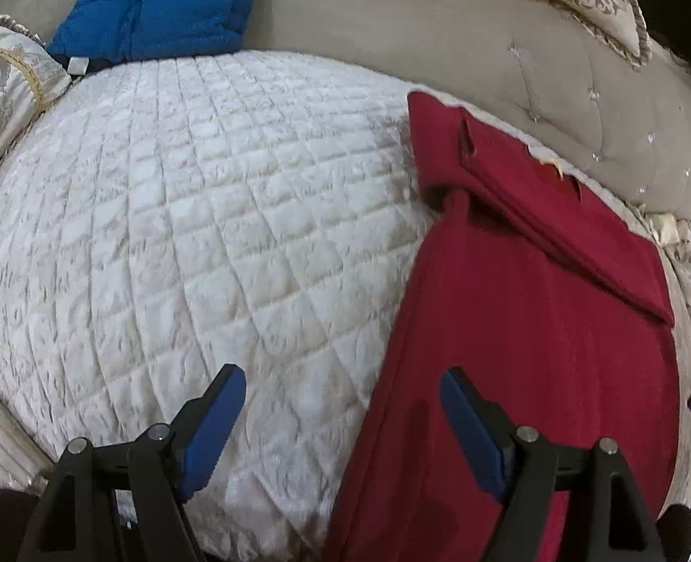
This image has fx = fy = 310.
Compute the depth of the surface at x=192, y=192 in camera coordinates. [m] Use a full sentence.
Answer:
The z-distance from the camera to the surface at x=192, y=192 is 0.196 metres.
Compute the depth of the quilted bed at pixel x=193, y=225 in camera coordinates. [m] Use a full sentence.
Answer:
The z-distance from the camera to the quilted bed at pixel x=193, y=225 is 0.181 metres.
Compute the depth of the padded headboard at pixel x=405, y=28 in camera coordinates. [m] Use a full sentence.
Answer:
The z-distance from the camera to the padded headboard at pixel x=405, y=28 is 0.368 metres.
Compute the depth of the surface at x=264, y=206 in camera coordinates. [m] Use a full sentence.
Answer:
The z-distance from the camera to the surface at x=264, y=206 is 0.202 metres.
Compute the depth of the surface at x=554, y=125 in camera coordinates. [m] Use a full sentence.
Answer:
The z-distance from the camera to the surface at x=554, y=125 is 0.393 metres.
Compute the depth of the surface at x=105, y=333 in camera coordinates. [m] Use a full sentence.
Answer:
The z-distance from the camera to the surface at x=105, y=333 is 0.131 metres.
